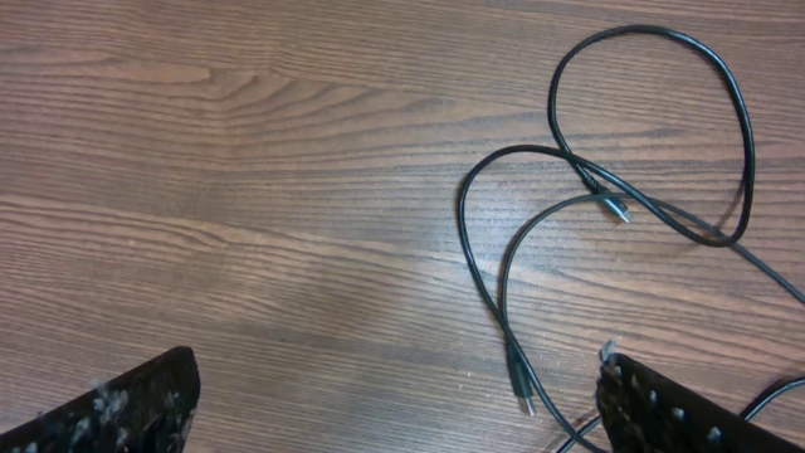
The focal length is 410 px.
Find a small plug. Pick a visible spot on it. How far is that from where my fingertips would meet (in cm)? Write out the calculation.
Where the fingertips would meet: at (399, 372), depth ~ 9.5 cm
Small plug: at (521, 385), depth ~ 29.1 cm
Forward = object depth - fingertip depth = 29.1 - 9.5 = 19.6 cm
Right of the fingertips ~ 8.5 cm
Down from the fingertips ~ 7.9 cm
Straight-line distance = sqrt(forward**2 + right**2 + down**2) = sqrt(19.6**2 + 8.5**2 + 7.9**2) = 22.8 cm
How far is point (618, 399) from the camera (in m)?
0.087
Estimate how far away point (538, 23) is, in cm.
32.7
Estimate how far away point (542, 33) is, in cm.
32.6
